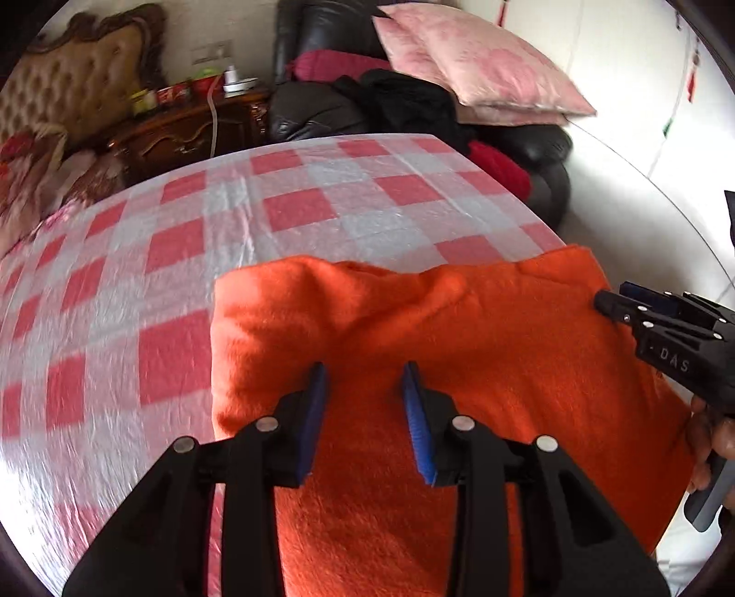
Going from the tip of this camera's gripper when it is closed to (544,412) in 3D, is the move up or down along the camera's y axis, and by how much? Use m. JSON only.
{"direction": "down", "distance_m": 0.025}

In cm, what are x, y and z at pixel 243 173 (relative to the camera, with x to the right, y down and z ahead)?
(-15.2, -16.0, 29.8)

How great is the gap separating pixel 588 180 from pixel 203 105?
4.272ft

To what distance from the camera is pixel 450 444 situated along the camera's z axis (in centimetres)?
7.3

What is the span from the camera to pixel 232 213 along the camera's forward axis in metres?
0.248

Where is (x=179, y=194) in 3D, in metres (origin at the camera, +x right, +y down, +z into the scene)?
(-0.226, -0.132, 0.266)

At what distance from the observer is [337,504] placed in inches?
3.80

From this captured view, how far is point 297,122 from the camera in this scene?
1.539 ft

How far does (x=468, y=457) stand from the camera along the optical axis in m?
0.064

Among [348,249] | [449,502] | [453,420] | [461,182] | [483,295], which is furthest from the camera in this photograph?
[461,182]

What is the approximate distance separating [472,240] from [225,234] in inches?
9.37

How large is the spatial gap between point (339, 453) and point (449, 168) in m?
0.390

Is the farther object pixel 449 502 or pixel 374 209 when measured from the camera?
pixel 374 209

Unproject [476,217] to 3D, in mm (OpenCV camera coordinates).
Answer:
(124, -98, 292)

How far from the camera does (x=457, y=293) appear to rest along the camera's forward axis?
167mm

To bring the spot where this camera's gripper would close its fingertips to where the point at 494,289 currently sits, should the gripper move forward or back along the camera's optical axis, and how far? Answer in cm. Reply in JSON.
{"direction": "forward", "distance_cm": 4.7}

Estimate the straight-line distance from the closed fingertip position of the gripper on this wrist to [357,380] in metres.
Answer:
0.007

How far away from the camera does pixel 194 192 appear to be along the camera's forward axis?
0.881 feet

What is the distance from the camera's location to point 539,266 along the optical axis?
198 millimetres

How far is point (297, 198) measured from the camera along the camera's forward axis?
27.2 cm

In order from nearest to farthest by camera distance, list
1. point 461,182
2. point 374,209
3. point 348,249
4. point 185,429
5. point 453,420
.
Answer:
point 453,420 → point 185,429 → point 348,249 → point 374,209 → point 461,182

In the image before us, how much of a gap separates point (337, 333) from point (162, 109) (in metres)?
1.197

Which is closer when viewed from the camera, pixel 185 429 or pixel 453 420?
pixel 453 420

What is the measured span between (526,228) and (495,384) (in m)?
0.247

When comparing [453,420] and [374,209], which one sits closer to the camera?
[453,420]

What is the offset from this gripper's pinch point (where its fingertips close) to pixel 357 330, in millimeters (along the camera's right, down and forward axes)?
(-4, -20, 20)

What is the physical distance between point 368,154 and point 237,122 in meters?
0.679
